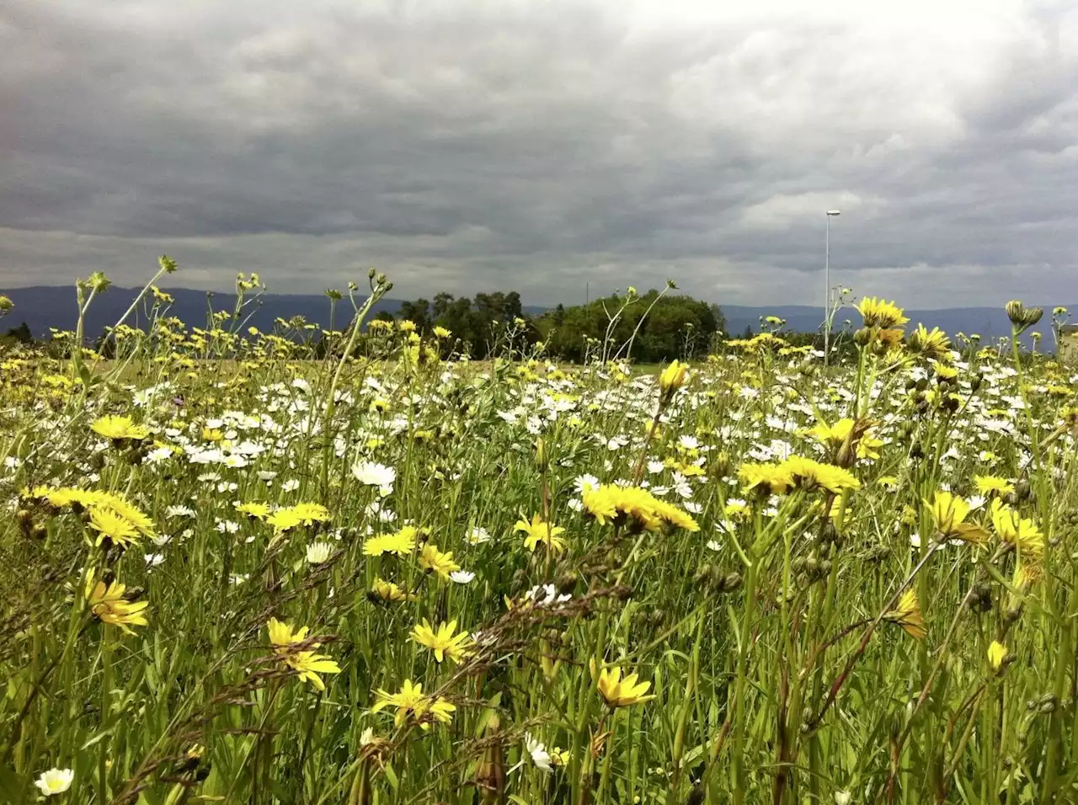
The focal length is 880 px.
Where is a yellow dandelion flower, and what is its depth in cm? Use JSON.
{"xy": [414, 706], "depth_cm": 39.6}
